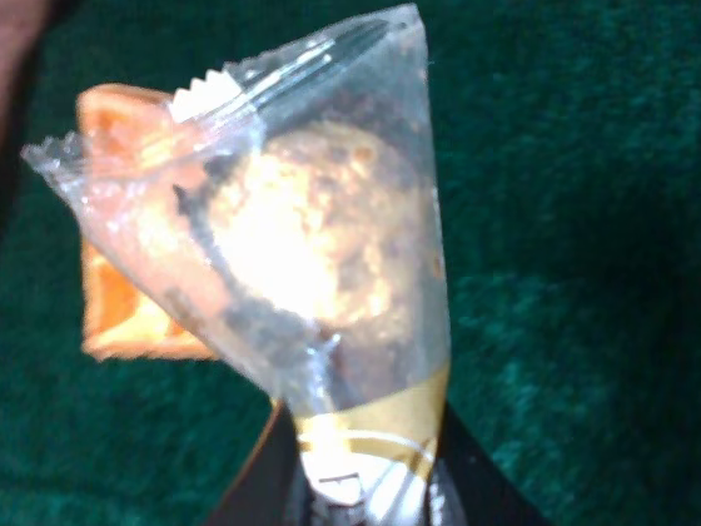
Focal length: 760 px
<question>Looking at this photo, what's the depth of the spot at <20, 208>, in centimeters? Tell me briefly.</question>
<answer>The spot at <20, 208> sits 26.1 centimeters from the camera.</answer>
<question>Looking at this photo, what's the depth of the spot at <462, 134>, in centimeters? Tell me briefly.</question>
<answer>The spot at <462, 134> sits 24.5 centimeters from the camera.</answer>
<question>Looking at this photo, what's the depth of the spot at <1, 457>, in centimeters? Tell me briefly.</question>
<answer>The spot at <1, 457> sits 27.0 centimeters from the camera.</answer>
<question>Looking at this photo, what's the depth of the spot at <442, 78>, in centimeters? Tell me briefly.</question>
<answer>The spot at <442, 78> sits 24.4 centimeters from the camera.</answer>
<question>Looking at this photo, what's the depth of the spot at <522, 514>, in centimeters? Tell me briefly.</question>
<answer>The spot at <522, 514> sits 7.4 centimeters from the camera.</answer>
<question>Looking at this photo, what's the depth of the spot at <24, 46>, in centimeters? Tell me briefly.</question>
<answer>The spot at <24, 46> sits 25.2 centimeters from the camera.</answer>
